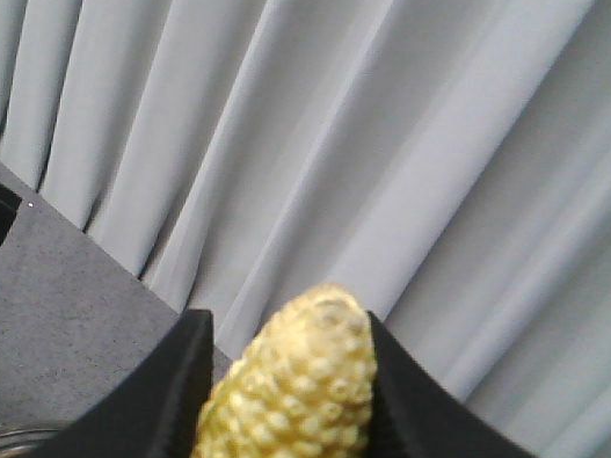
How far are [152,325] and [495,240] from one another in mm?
485

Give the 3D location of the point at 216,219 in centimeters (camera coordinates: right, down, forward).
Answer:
(-12.4, -1.3, 78.8)

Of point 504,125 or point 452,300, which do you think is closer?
point 504,125

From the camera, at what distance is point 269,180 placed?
2.399ft

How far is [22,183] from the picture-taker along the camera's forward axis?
964 millimetres

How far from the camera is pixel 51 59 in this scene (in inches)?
33.39

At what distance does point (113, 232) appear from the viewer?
890 mm

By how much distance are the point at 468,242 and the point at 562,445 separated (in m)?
0.23

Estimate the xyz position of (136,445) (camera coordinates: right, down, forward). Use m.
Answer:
(-0.020, 0.026, 0.070)

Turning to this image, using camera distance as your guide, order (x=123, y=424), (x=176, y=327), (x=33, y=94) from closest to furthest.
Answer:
(x=123, y=424), (x=176, y=327), (x=33, y=94)

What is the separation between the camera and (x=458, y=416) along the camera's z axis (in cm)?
8.1

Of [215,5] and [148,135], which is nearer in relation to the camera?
[215,5]

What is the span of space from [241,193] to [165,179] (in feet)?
0.42

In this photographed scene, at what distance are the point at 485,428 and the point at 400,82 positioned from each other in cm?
57.2

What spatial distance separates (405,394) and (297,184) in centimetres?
59.3

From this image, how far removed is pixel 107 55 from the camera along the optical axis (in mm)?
800

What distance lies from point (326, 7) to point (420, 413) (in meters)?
0.62

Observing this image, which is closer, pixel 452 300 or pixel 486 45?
pixel 486 45

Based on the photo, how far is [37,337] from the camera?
72.0 centimetres

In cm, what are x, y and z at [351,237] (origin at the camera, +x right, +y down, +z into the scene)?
(5.5, 1.0, 68.6)

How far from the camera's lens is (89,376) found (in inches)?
27.82

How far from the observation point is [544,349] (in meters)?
0.61

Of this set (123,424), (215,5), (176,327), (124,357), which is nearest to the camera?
(123,424)
